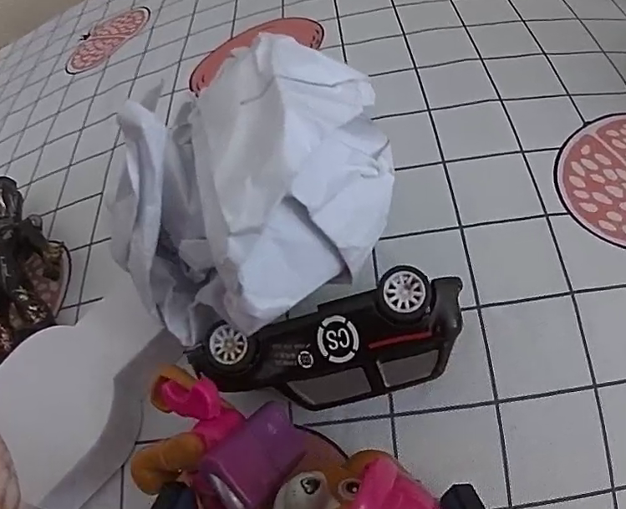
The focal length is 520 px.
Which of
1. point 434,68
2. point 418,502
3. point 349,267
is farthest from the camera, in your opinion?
point 434,68

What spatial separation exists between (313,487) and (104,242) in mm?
151

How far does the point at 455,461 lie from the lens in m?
0.125

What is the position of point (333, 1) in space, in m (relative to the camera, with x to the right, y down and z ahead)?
(0.011, -0.143, 0.263)

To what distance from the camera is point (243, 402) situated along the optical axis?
0.489ft

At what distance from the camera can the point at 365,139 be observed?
111 mm

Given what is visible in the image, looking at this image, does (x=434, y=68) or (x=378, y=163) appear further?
(x=434, y=68)

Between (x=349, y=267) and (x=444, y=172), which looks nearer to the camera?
(x=349, y=267)

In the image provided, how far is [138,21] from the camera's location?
324mm

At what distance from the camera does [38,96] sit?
12.28 inches

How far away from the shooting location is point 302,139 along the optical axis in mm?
102

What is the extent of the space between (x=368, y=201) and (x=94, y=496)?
0.420 ft

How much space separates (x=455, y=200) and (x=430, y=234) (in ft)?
0.054

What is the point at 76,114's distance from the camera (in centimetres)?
27.6

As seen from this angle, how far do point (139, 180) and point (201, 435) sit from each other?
0.198 feet

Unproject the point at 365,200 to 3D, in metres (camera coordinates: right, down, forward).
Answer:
(0.011, -0.012, 0.110)

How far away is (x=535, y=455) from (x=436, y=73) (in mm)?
157

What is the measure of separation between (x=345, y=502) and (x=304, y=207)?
0.058 meters

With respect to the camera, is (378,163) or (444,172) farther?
(444,172)

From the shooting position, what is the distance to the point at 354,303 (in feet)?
0.394

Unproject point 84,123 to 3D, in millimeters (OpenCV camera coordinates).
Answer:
(-127, -79, 267)

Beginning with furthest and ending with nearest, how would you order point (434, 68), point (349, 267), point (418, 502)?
point (434, 68)
point (349, 267)
point (418, 502)

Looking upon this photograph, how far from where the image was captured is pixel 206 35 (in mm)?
278
